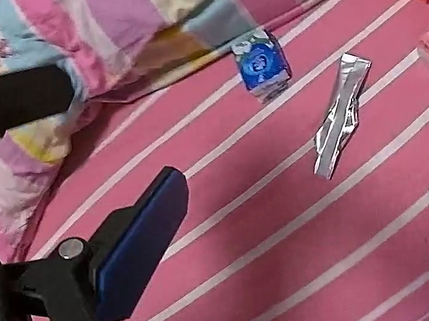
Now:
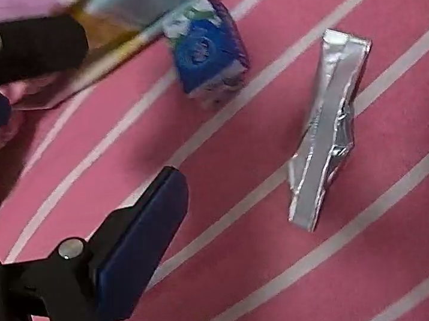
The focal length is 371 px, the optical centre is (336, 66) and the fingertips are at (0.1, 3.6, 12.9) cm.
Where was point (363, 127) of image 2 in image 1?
[364, 114]
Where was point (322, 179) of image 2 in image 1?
[337, 146]
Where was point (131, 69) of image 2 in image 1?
[204, 74]
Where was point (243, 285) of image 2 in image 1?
[281, 218]
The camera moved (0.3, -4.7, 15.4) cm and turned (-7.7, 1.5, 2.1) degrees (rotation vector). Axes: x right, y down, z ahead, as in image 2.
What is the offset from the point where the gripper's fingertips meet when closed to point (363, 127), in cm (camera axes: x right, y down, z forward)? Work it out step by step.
In image 1: (364, 114)
Lens distortion: small
With the camera's turn undone = (364, 114) rotated by (7.7, -1.5, -2.1) degrees = (355, 63)
Shift in y = 63 - 127 = -64 px
Pixels from centre = 63 - 66 = -3 px
Depth = (focal length * move down - pixels from centre * move ahead) / shift = (371 * (-4.7) - (-3) * 15.4) / (-64) = (-1743.7 - (-46.2)) / (-64) = -1697.5 / (-64) = 26.5 cm
Right of the camera = (x - centre x) * depth / focal length = (363 - 336) * 26.5 / 371 = 1.9 cm
Down from the camera = (y - centre y) * depth / focal length = (127 - 66) * 26.5 / 371 = 4.4 cm
Offset = (right, down, depth) - fingertips = (1.9, 4.4, 26.5) - (0.1, 3.6, 12.9) = (1.8, 0.8, 13.6) cm
Between the fingers? no
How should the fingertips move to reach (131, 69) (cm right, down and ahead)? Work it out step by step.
In image 1: (204, 74)
Lens distortion: too large to triangulate
Depth: about 31.2 cm
Right of the camera: about -19.4 cm
Down from the camera: about 0.3 cm
Offset = (right, down, depth) - fingertips = (-19.4, 0.3, 31.2) - (0.1, 3.6, 12.9) = (-19.5, -3.3, 18.3) cm
Between the fingers? no
